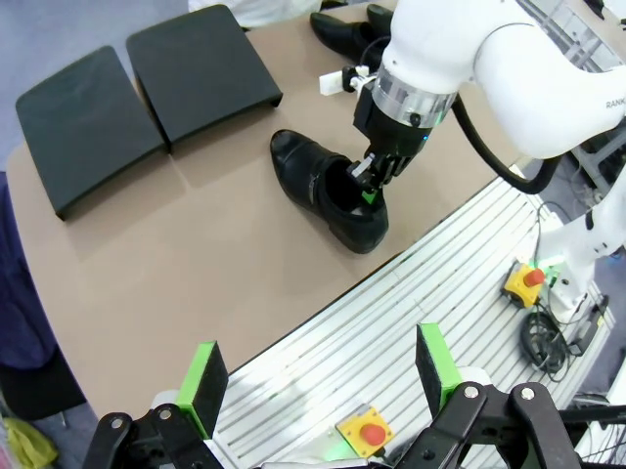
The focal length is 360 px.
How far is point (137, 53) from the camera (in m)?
0.513
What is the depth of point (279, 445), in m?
0.581
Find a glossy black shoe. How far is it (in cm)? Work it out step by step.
Position in the image: (314, 180)
Opposite edges: (308, 209), (350, 161)
Apparent span = √((350 − 308)² + (209 − 161)²) = 64 px
Real span ≈ 9.7 cm
Distance from the camera = focal length × real span / apparent span = 360 × 9.7 / 64 = 54.6 cm
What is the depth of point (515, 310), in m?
0.754
